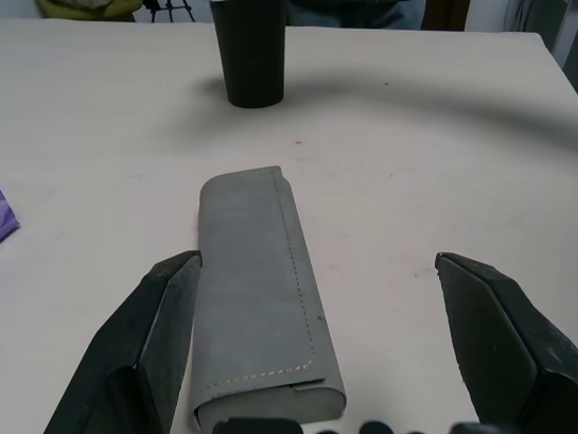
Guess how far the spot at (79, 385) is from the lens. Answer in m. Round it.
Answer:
0.07 m.
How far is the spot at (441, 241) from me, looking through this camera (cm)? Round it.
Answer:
25 cm.
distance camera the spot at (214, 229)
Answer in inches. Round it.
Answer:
9 in.
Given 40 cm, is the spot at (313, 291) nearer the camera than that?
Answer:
Yes.
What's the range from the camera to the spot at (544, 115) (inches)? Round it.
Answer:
15 in.
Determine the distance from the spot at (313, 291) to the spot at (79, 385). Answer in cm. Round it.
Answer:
13 cm.
